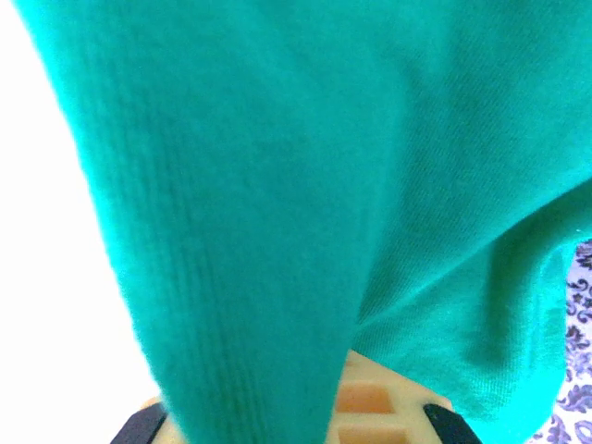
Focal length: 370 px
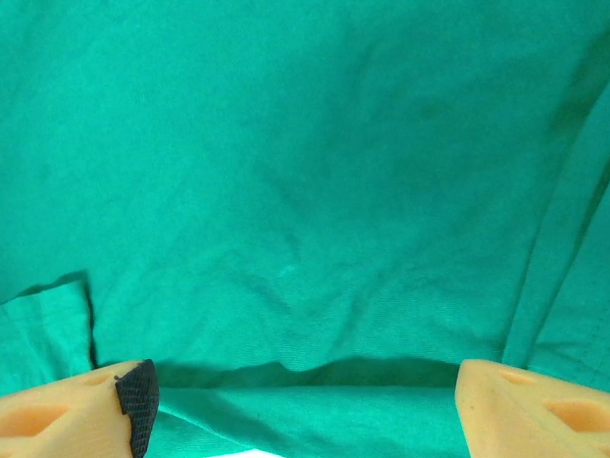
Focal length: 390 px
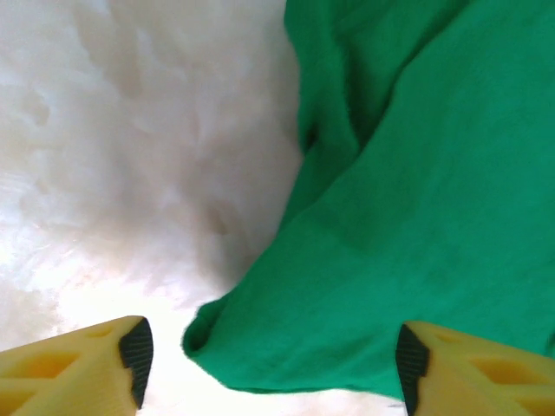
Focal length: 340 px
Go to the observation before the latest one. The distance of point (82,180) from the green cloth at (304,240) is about 184 mm.
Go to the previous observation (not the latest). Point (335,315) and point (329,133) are 88 mm apart.
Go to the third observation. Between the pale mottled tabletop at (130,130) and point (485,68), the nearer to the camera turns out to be the pale mottled tabletop at (130,130).
